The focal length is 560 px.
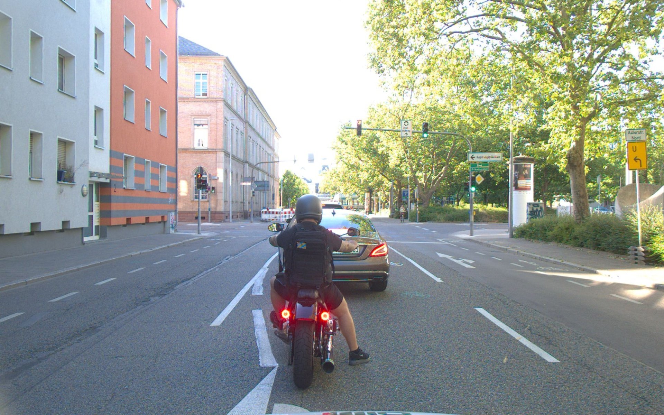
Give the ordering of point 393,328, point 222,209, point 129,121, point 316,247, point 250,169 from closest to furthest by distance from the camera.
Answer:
point 316,247
point 393,328
point 129,121
point 222,209
point 250,169

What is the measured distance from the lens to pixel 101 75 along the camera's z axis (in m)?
20.9

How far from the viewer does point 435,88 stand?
27.3m

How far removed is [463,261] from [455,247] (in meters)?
6.19

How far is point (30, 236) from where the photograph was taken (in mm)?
16345

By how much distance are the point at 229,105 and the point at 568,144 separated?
3435cm

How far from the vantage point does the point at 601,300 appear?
9.69 m

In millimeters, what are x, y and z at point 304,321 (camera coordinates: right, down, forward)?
(-255, 868, 4341)

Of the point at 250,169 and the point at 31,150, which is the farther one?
the point at 250,169

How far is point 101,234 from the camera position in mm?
21857

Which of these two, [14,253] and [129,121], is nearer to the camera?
[14,253]

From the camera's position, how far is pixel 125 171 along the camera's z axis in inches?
958

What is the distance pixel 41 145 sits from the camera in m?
16.6

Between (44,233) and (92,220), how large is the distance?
4262 mm

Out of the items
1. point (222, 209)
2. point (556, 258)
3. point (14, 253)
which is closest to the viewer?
point (14, 253)

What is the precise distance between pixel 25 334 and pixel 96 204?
51.0 feet

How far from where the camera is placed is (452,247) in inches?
873

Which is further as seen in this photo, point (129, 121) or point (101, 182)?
point (129, 121)

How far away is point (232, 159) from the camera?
175 ft

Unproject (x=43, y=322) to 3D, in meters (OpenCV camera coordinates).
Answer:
(-4.03, 1.55, 7.67)

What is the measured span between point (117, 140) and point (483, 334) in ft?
63.2

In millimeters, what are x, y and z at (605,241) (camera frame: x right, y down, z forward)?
(8373, 1115, 17481)

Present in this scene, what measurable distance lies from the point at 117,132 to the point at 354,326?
19645 millimetres
